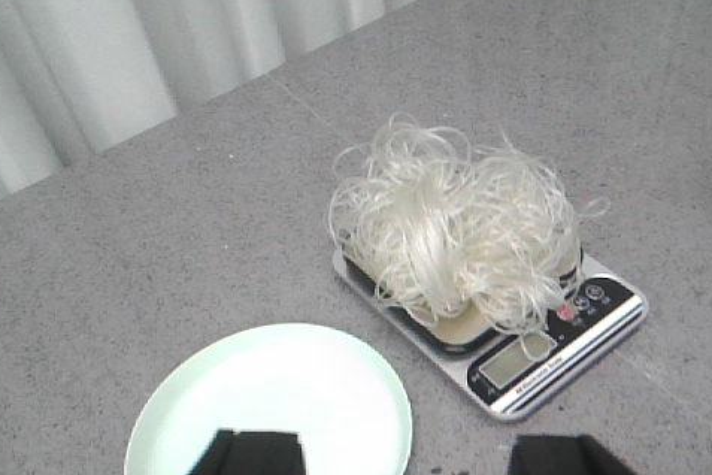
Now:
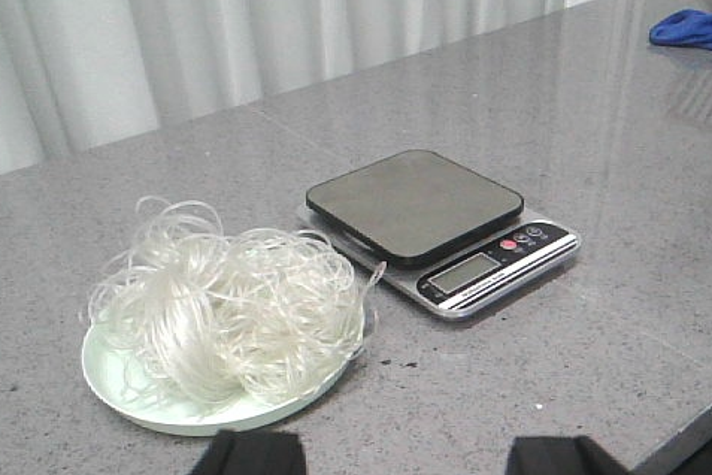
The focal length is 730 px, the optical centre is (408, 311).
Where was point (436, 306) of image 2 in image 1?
[488, 407]
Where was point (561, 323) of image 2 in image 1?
[624, 415]
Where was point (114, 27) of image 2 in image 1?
[115, 17]
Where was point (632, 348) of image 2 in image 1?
[701, 453]
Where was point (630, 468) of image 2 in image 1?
out of view
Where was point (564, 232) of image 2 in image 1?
[629, 292]
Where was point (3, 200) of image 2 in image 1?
[24, 232]
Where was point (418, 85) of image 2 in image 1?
[459, 37]
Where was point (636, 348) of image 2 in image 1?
[706, 454]
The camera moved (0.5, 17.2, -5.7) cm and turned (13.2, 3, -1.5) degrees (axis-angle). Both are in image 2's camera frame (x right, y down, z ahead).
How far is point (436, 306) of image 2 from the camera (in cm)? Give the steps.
In image 1: (488, 407)
Lens distortion: small
Without the rotation = (488, 407) rotated by (-13.2, -3, 1.5) degrees = (448, 588)
Shift in y = 588 - 306 = 282 px
Pixels from centre = 588 - 311 = 277 px
Depth = (focal length × move down - pixels from centre × move ahead) / shift = (730 × 17.2 - 277 × (-5.7)) / 282 = (12556 - (-1578.9)) / 282 = 14134.9 / 282 = 50.1 cm
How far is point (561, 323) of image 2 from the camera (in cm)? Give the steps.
In image 1: (624, 415)
Lens distortion: small
Without the rotation = (624, 415) rotated by (-13.2, -3, 1.5) degrees = (590, 598)
Shift in y = 598 - 323 = 275 px
Pixels from centre = 598 - 311 = 287 px
Depth = (focal length × move down - pixels from centre × move ahead) / shift = (730 × 17.2 - 287 × (-5.7)) / 275 = (12556 - (-1635.9)) / 275 = 14191.9 / 275 = 51.6 cm
